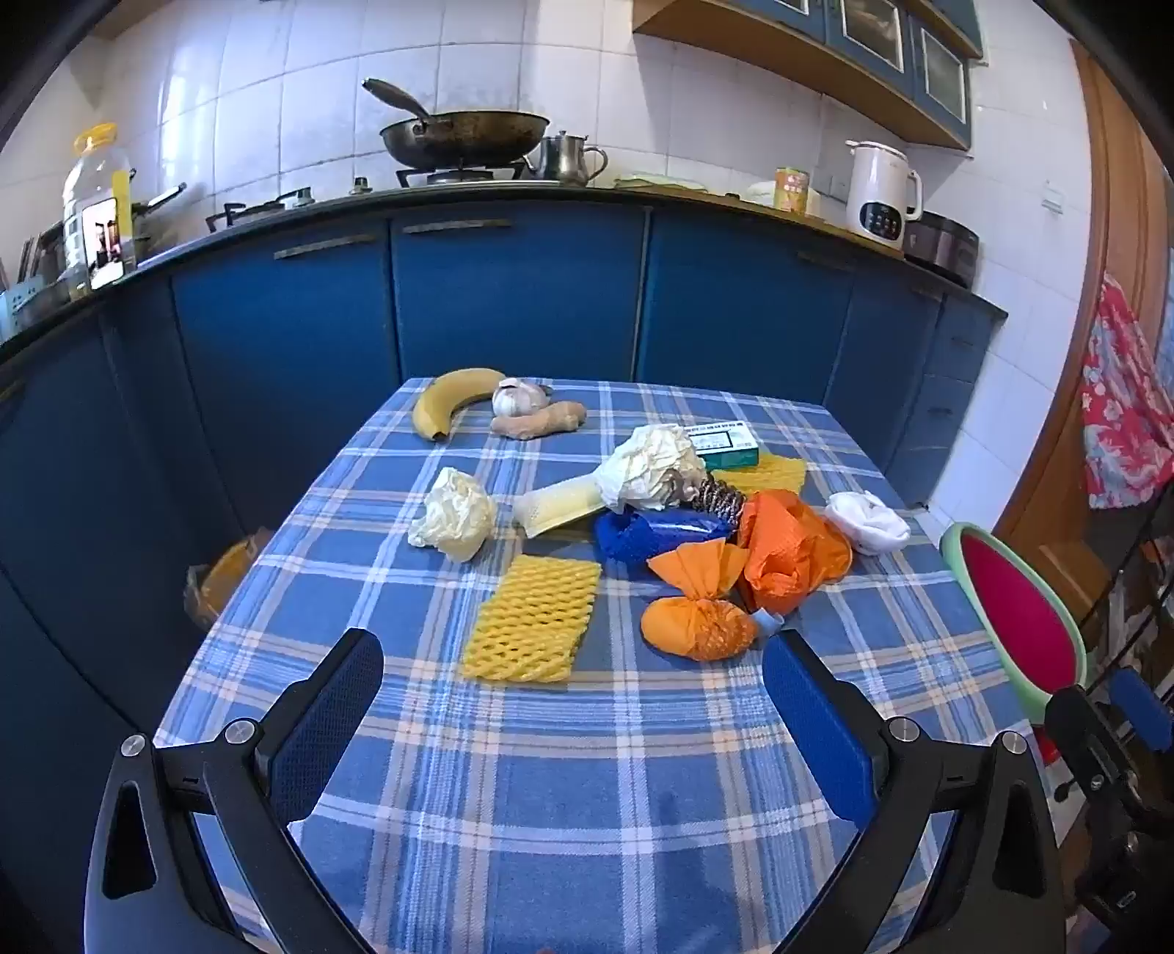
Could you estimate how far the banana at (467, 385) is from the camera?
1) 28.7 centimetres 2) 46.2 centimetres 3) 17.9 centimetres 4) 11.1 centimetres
2
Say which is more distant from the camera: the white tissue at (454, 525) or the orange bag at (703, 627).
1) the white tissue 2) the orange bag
1
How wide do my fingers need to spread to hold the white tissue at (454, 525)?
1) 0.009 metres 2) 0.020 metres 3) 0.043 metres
3
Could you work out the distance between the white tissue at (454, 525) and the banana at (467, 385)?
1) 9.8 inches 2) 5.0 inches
1
